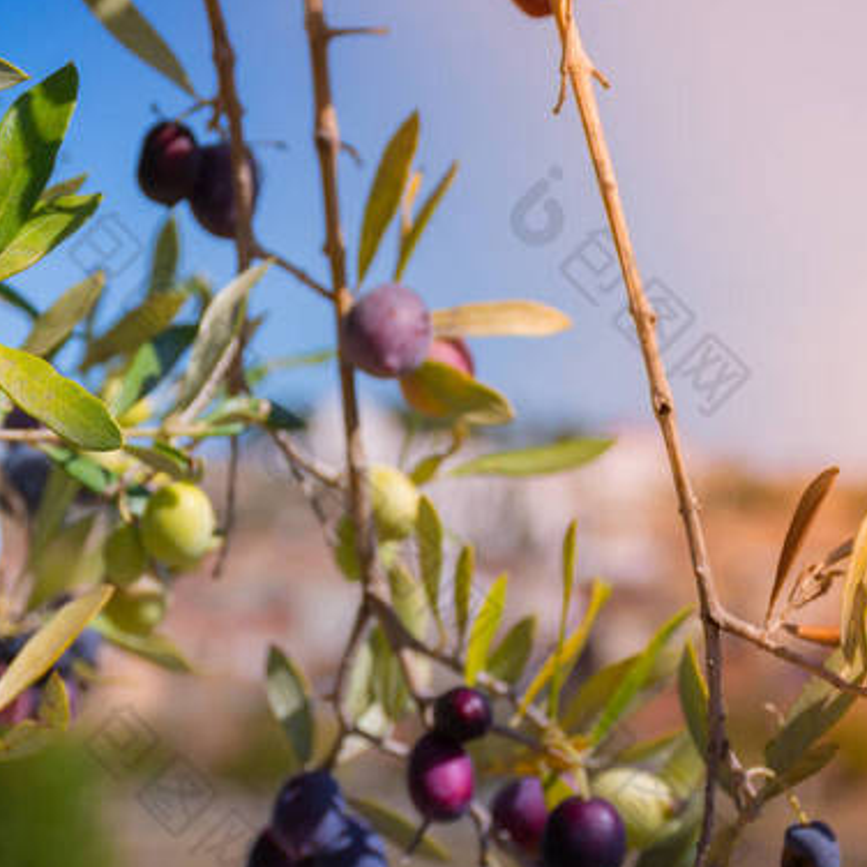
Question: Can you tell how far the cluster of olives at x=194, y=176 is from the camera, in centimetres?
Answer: 54.8

